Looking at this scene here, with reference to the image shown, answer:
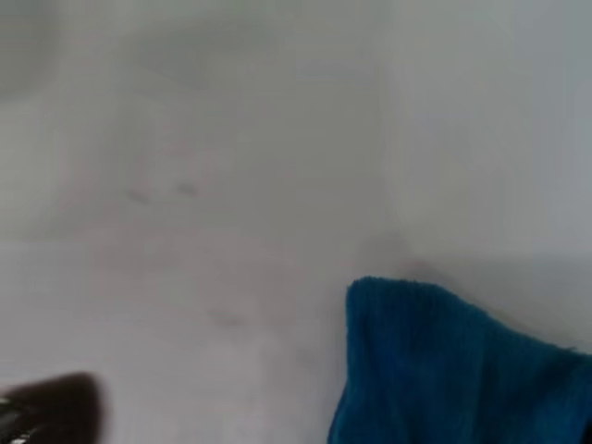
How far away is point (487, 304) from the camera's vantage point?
22.6 cm

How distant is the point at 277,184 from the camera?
22.9 centimetres

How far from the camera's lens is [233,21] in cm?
23.8

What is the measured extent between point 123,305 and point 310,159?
3.75 inches

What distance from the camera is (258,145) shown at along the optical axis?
232 millimetres

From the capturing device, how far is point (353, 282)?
22.0cm

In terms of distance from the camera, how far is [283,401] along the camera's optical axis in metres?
0.221

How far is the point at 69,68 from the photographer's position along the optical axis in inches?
9.18

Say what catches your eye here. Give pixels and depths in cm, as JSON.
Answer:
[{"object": "blue rag", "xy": [444, 370], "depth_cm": 20.8}]

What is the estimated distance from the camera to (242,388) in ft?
0.725

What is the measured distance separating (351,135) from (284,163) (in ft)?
0.099

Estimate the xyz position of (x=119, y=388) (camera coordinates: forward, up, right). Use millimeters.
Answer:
(221, -65, -71)

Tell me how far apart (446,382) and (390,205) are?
0.071 m

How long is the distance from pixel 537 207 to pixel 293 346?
0.116m

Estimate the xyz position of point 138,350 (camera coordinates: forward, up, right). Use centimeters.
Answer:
(22.2, -5.0, -6.5)
